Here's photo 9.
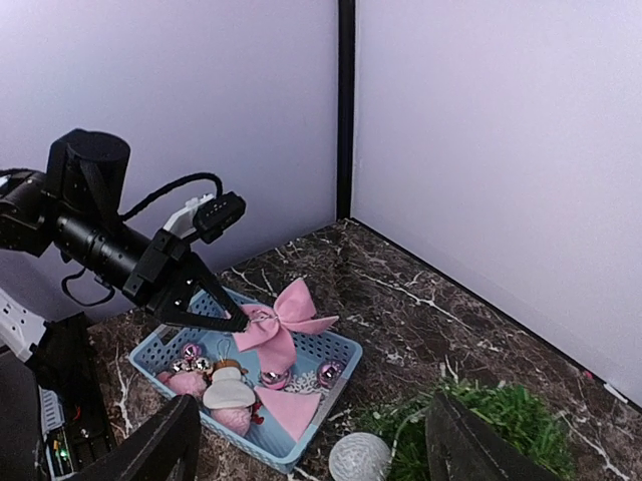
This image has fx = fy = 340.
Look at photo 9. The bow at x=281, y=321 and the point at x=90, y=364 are 0.449 m apart.
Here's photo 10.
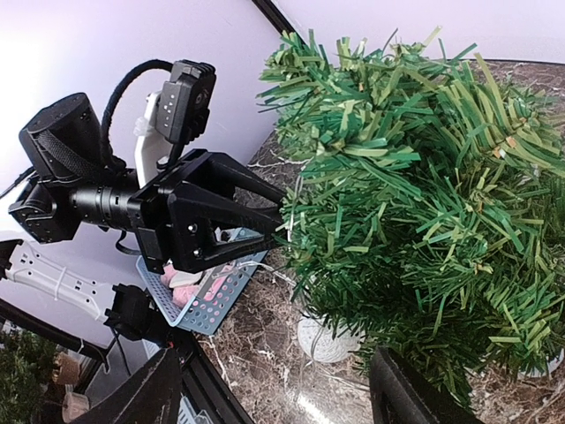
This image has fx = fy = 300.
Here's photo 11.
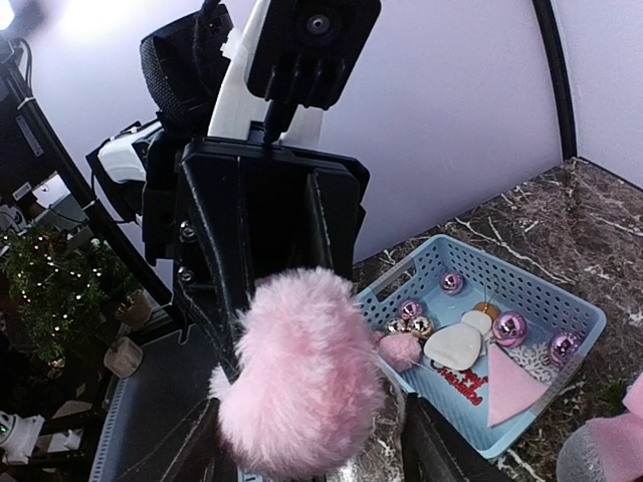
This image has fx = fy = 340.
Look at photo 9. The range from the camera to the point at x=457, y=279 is 0.730 m.
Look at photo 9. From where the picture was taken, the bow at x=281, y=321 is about 0.321 m away.
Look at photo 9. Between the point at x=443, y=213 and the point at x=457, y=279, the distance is 0.154 m.
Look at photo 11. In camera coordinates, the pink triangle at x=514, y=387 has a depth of 0.335 m.
